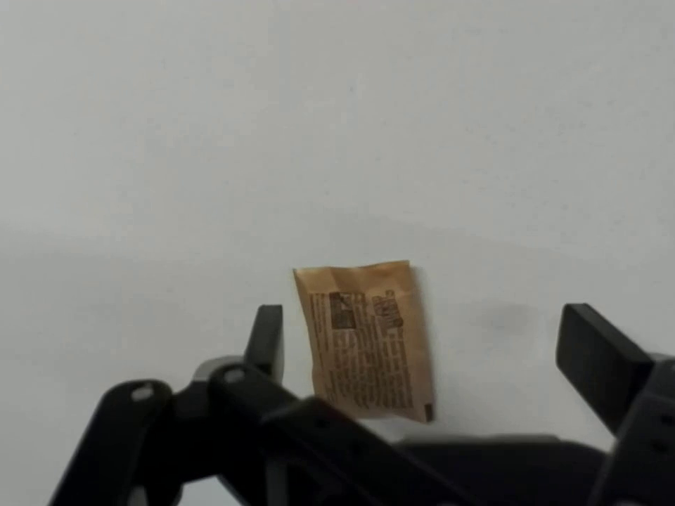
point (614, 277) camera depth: 6.4 inches
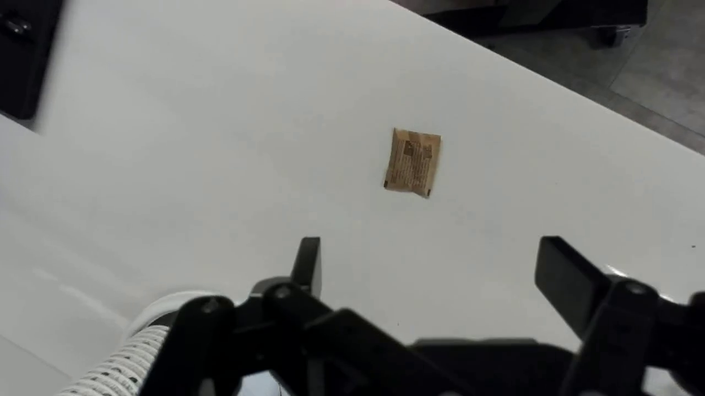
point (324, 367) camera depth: 3.7 inches
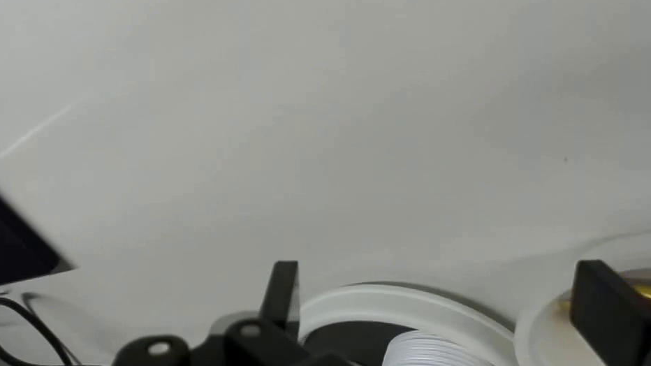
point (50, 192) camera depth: 18.7 inches
